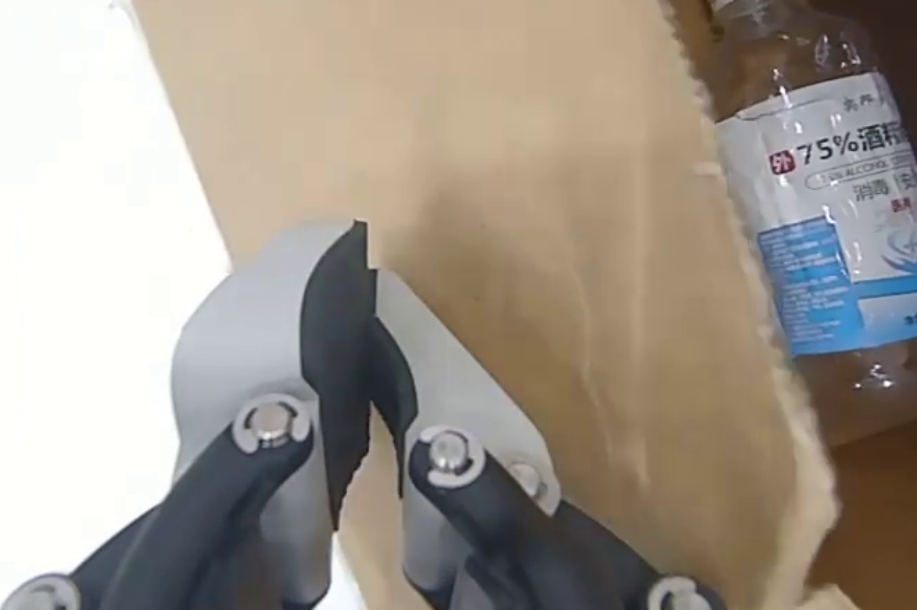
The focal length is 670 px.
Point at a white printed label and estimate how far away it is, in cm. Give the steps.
Location: (820, 164)
Endpoints: (795, 90), (879, 345)
Size in the image = sqrt((879 - 795)**2 + (345 - 90)**2) = 268 px
True size ~ 9.2 cm
Distance from the camera = focal length * true size / size in the image = 670 * 9.2 / 268 = 23.0 cm
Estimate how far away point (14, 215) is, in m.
0.378
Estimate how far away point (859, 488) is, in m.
0.234
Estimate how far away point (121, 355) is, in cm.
36.0
